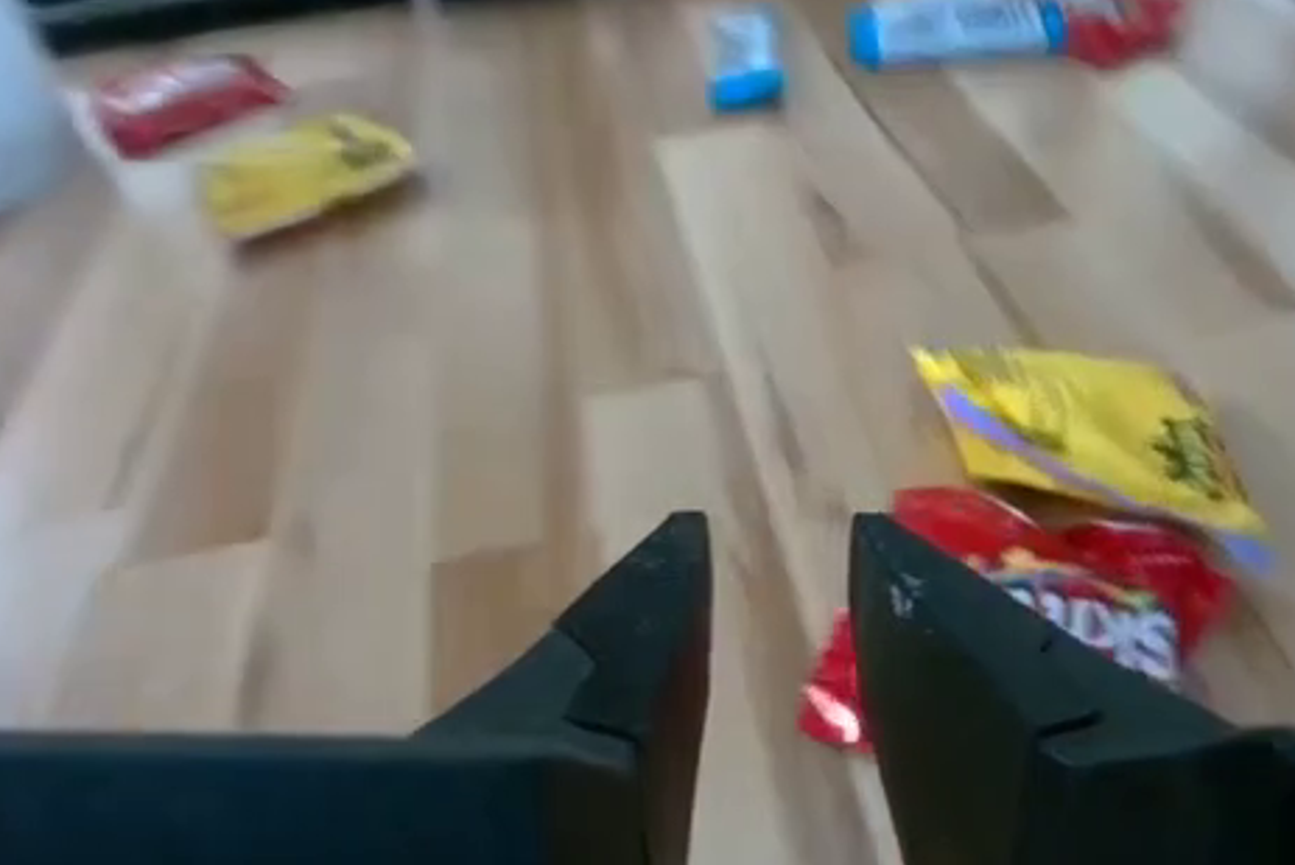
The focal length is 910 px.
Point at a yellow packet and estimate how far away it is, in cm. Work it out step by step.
Location: (1086, 426)
Edge pixels: (922, 377), (1236, 477)
Apparent size = sqrt((1236 - 922)^2 + (477 - 377)^2) = 330 px
Real size: about 7.6 cm
Depth = focal length * real size / apparent size = 910 * 7.6 / 330 = 21.0 cm
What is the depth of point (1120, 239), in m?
0.303
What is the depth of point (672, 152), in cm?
36.6
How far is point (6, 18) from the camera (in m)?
0.362
